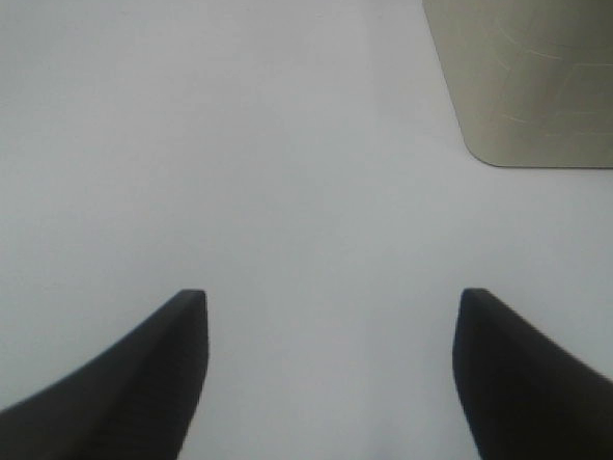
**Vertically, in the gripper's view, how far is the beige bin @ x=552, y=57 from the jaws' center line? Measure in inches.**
1.2 inches up.

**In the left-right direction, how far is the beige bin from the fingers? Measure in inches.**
6.3 inches right, roughly.

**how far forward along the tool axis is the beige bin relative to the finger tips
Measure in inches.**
10.7 inches forward.

